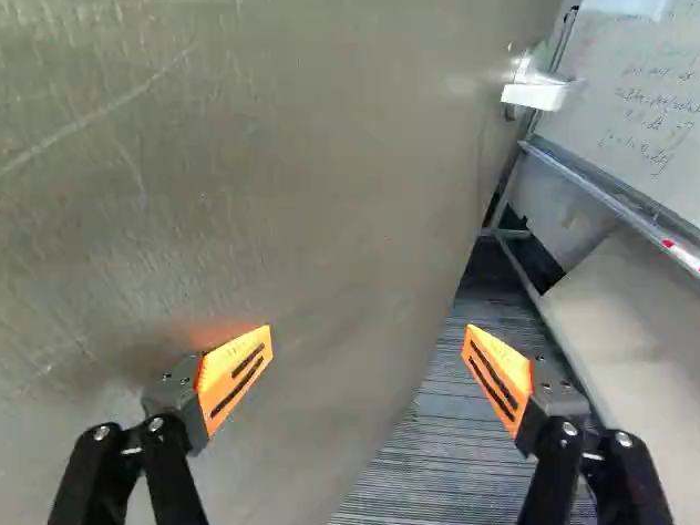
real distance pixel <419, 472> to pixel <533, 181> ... 2013 millimeters
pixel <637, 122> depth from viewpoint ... 829 millimeters
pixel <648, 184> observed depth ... 780 millimeters
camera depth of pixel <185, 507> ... 75 millimeters
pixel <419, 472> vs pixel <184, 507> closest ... pixel <184, 507>
